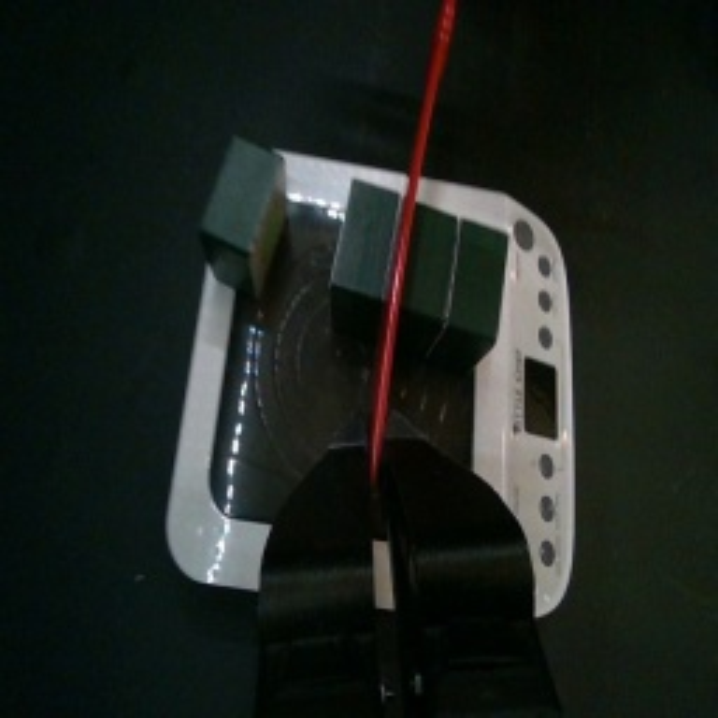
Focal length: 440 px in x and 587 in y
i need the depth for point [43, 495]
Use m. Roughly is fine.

About 0.19 metres from the camera.

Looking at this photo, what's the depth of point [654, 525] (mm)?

The depth is 221 millimetres.

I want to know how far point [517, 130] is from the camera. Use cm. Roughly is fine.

Approximately 26 centimetres.

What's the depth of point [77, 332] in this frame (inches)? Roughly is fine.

About 8 inches from the camera.

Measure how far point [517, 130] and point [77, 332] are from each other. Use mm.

Around 252 millimetres, point to point.

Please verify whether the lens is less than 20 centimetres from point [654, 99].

No

